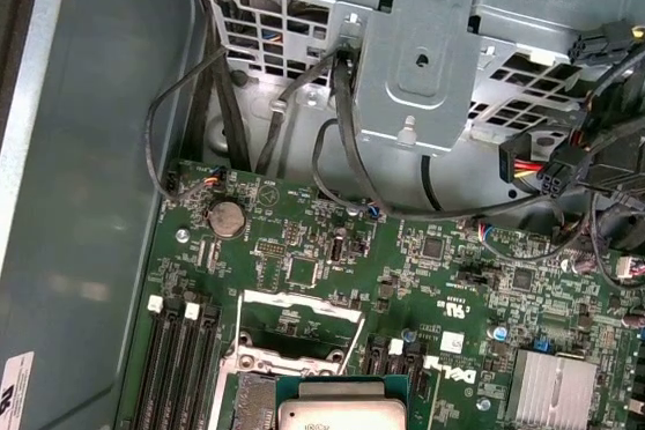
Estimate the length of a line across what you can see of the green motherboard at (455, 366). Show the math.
Physical size ≈ 30.1 cm
Opposite edges: (132, 333), (630, 385)
Size in pixels = sqrt((630 - 132)^2 + (385 - 333)^2) = 501 px
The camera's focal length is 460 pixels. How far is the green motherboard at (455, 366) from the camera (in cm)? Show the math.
Depth = focal length * physical size / size in pixels = 460 * 30.1 / 501 = 27.6 cm
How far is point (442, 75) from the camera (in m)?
0.19
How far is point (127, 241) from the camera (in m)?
0.23
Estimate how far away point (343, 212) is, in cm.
27.2
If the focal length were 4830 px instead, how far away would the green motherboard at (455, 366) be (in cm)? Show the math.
Depth = focal length * physical size / size in pixels = 4830 * 30.1 / 501 = 290.2 cm
